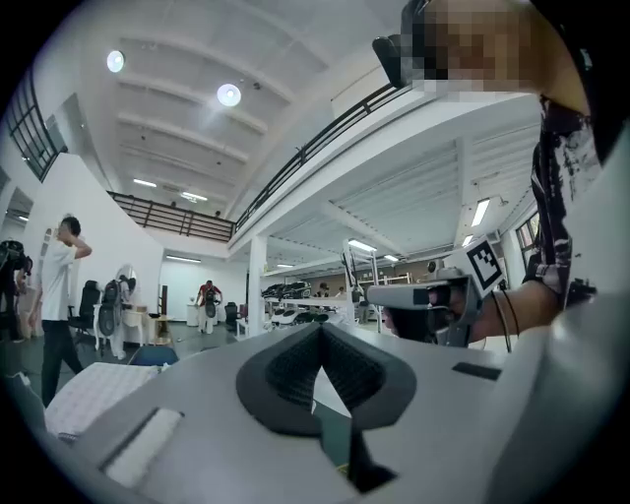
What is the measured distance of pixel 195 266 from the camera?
4.593m

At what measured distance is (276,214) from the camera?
2.383m

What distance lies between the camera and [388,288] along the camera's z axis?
0.175 metres

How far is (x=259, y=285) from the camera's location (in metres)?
2.666

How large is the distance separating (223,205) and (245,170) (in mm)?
2777

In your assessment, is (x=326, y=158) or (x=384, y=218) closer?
(x=326, y=158)

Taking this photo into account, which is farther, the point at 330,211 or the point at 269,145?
the point at 269,145

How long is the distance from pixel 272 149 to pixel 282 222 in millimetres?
2838

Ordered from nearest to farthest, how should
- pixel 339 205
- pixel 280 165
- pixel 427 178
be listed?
1. pixel 427 178
2. pixel 339 205
3. pixel 280 165

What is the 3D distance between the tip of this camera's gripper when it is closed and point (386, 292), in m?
0.104

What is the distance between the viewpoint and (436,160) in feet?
4.686

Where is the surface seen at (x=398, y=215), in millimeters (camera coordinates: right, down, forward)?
(1696, -732, 2828)

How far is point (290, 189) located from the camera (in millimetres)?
2058

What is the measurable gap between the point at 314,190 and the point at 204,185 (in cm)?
697.8

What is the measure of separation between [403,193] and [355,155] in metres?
1.287

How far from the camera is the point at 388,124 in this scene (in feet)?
3.639

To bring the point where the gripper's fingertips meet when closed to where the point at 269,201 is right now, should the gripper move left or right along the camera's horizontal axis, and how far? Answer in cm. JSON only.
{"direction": "left", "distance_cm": 83.0}

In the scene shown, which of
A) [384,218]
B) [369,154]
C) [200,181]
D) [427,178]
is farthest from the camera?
[200,181]

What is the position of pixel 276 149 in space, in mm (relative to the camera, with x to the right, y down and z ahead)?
(-1167, -2914, 3719)

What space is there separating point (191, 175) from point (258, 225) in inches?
216.78

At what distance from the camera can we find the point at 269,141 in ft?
12.936

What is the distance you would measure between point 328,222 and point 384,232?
165.5 centimetres

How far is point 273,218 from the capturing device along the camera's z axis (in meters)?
2.445

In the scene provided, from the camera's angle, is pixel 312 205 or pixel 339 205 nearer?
pixel 312 205

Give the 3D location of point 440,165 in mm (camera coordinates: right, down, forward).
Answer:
(1662, -1135, 1491)

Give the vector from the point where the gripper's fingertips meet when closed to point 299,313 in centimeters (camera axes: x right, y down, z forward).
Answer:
(-24.2, 82.4, 184.3)

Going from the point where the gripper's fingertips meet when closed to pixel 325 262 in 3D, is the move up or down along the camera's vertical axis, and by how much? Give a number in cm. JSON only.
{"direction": "down", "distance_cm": 7.5}
